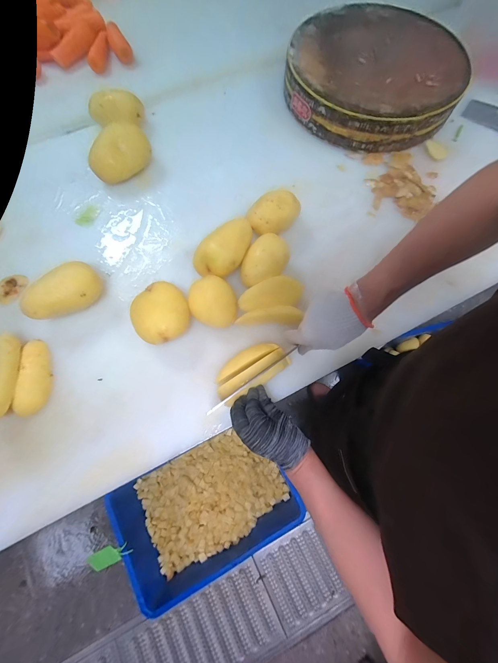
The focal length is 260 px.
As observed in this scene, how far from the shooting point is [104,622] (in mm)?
1101

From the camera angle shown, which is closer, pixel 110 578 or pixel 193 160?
pixel 193 160

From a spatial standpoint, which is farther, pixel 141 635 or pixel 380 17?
pixel 141 635

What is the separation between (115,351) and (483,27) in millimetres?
1325

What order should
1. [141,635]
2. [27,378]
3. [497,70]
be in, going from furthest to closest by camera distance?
[141,635], [497,70], [27,378]

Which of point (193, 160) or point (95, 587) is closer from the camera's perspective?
point (193, 160)

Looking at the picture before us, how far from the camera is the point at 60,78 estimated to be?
2.295ft

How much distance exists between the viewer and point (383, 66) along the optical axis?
643mm

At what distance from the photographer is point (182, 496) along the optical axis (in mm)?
1038

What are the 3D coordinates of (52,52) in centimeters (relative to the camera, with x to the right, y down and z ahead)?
(-52.4, -74.4, 68.4)

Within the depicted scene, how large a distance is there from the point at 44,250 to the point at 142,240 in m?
0.201

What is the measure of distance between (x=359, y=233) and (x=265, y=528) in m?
1.135

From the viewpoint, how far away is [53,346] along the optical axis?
47.4cm

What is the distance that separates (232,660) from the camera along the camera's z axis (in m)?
1.075

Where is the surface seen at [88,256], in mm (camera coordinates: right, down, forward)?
(-342, -160, 546)

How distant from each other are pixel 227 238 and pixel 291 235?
179 mm

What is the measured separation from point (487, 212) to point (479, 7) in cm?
95.9

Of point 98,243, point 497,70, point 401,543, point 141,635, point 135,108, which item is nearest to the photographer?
point 401,543

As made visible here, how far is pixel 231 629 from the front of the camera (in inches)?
42.51

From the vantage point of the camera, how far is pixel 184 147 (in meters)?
0.638

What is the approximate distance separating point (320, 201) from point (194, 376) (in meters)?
0.493

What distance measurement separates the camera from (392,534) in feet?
0.665

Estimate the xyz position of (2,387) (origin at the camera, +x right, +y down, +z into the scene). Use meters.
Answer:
(-0.393, 0.090, 0.409)
